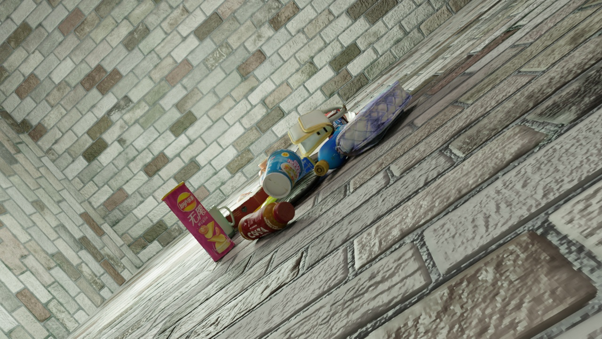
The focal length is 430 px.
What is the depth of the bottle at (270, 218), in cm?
89.4
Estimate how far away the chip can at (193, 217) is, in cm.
109.7
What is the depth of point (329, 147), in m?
1.002
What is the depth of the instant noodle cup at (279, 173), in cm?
107.2
